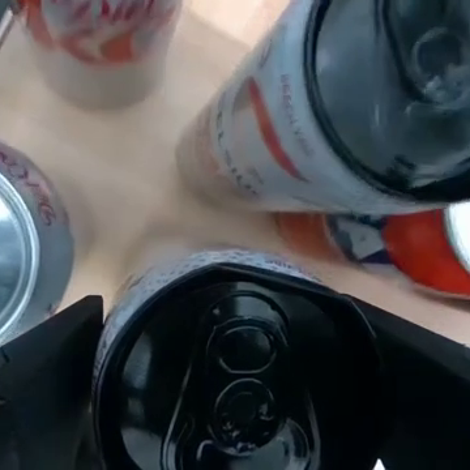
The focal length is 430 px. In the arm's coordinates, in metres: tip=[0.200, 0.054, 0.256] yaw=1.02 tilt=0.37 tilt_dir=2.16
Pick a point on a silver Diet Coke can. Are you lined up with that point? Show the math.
Silver Diet Coke can: pixel (102, 38)
Going straight down, the gripper lands at: (222, 309)
Gap right in the picture: about -0.031 m
Gap up in the picture: about 0.079 m
Picture right, in the arm's axes = (cos(yaw), sin(yaw)) = (cos(1.02), sin(1.02)) = (0.523, 0.852)
Picture up, in the arm's axes = (-sin(yaw), cos(yaw)) = (-0.852, 0.523)
Move = gap right * picture right + gap up * picture up = -0.031 * (0.523, 0.852) + 0.079 * (-0.852, 0.523) = (-0.084, 0.015) m
New position = tip + move = (0.200, 0.054) + (-0.084, 0.015) = (0.116, 0.069) m
Distance to move = sqrt((-0.084)^2 + 0.015^2) = 0.085 m
Lined up (within 0.02 m)? 0.085 >= 0.02, so no
